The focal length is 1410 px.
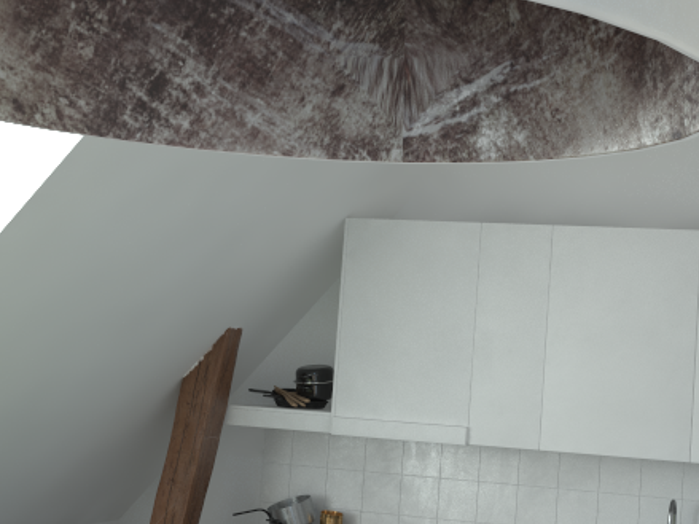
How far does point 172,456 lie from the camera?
19.7 ft

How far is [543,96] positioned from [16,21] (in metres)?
0.47

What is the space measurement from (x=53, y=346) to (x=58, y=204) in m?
0.82

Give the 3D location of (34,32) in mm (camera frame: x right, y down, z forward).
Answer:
(-276, -202, 1273)

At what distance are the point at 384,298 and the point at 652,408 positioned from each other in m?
1.20

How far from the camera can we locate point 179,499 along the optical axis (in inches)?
235

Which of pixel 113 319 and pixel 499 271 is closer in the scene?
pixel 113 319

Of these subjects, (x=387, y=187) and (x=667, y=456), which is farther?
(x=387, y=187)

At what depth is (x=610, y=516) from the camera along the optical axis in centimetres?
591

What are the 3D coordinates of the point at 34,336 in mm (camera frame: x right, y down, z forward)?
(-1043, 249, 4812)

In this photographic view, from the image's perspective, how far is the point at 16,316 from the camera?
462 cm

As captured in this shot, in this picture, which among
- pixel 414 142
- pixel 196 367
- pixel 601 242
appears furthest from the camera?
pixel 196 367

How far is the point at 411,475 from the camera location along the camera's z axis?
20.5ft

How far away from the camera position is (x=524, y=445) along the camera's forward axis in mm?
5608

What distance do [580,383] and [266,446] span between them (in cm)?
165

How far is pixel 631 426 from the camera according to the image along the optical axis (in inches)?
215

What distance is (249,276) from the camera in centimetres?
572

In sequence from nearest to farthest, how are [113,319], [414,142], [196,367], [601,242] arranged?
[414,142], [113,319], [601,242], [196,367]

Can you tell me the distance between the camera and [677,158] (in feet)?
19.5

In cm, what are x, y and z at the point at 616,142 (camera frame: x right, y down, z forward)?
(22, -10, 117)

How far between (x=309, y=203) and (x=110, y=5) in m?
4.30

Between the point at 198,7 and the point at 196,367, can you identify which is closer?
the point at 198,7

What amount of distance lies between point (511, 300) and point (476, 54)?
4.44 meters
